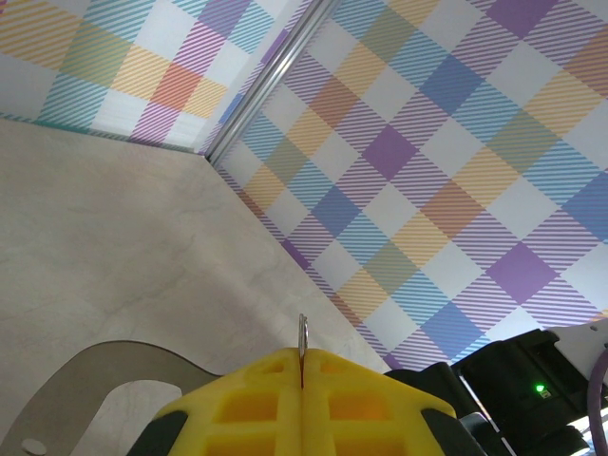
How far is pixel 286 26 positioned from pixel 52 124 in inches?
20.55

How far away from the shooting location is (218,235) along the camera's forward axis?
26.56 inches

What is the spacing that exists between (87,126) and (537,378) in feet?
2.41

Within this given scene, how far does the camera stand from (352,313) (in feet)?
2.79

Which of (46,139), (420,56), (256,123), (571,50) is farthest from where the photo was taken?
(256,123)

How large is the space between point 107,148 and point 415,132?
594mm

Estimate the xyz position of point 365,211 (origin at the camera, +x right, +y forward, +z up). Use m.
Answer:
(0.148, 0.831, 0.040)

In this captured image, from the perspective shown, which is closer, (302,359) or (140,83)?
(302,359)

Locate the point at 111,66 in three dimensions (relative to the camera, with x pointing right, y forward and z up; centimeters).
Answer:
(-30.9, 61.0, 26.9)

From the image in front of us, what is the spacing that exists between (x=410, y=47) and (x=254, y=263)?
54.8cm

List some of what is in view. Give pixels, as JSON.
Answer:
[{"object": "keyring", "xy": [302, 332]}]

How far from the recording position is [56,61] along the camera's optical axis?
0.54 meters

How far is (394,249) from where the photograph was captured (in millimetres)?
806

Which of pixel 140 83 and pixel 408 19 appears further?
pixel 408 19

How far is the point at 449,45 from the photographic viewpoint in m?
0.74

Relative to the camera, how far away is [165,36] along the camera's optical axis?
0.64 m

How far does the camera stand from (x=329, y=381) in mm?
74

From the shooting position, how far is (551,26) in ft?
2.18
